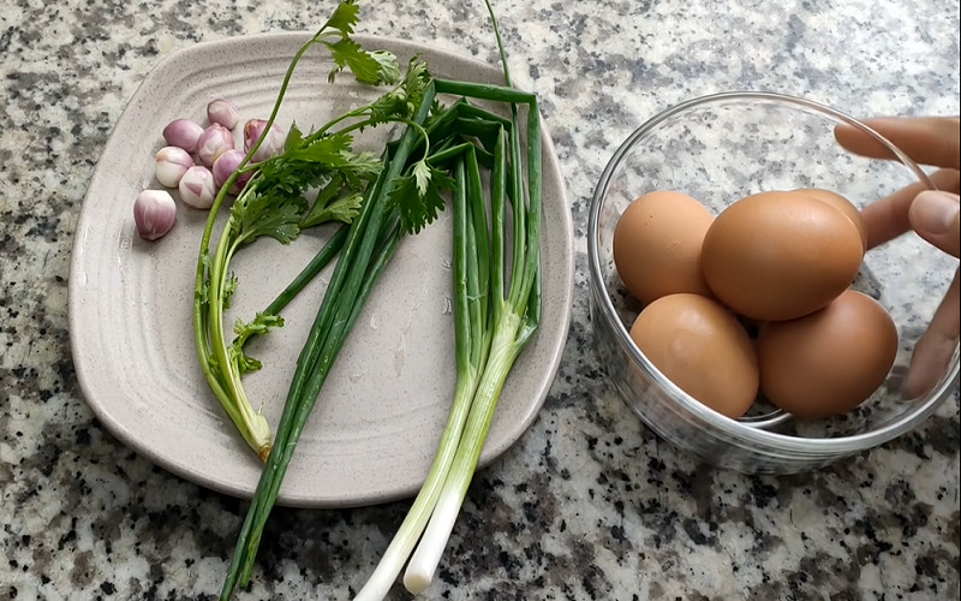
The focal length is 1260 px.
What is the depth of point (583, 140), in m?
0.583
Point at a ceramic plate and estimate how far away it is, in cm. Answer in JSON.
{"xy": [378, 351], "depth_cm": 50.5}
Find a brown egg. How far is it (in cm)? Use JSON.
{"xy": [780, 255], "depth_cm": 44.6}
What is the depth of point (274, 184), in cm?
52.5
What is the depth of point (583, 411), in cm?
50.7
